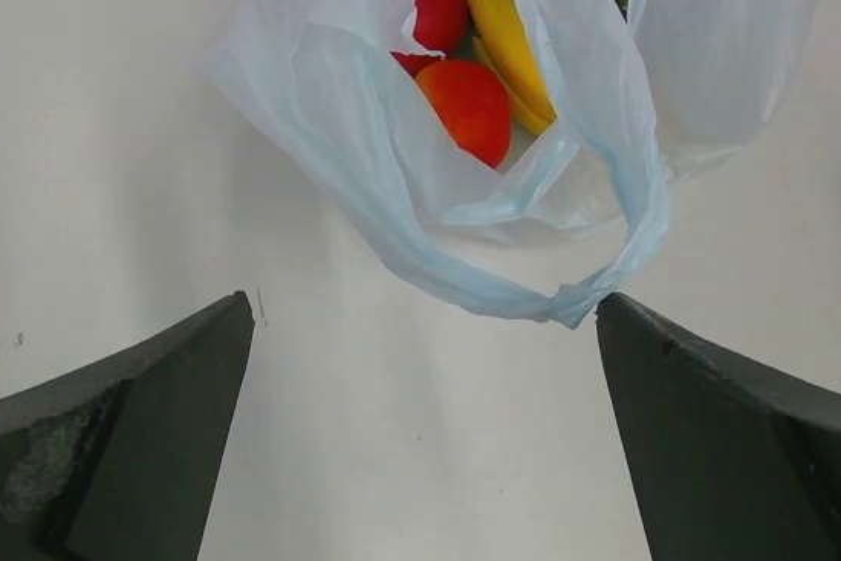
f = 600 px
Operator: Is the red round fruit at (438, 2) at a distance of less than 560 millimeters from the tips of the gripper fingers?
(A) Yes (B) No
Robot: A
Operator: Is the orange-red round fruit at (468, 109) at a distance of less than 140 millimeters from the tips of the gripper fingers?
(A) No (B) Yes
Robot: A
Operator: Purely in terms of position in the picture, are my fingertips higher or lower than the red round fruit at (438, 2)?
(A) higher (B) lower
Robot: B
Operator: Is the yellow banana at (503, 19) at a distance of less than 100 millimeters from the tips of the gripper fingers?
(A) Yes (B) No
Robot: B
